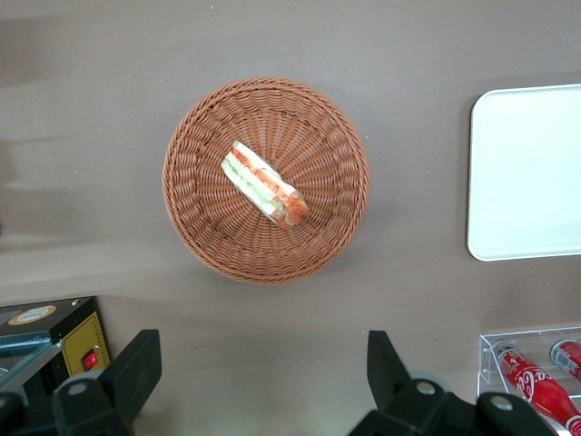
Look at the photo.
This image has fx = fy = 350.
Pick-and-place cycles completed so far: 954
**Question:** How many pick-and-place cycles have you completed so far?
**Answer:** 954 cycles

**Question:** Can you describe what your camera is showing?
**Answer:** I see a grey surface with a wrapped sandwich in a round wicker basket, a white tray to the right, a clear container with red-labelled drinks at the lower right, a black and yellow box at the lower left, and my black gripper fingers at the bottom.

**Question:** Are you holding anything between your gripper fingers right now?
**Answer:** No, there is nothing between my gripper fingers.

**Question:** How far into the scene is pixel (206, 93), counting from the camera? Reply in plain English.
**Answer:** Close to 52.4 centimeters.

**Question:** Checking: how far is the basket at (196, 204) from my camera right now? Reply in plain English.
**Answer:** I'd say 54.4 centimeters.

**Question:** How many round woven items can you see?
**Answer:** Just one

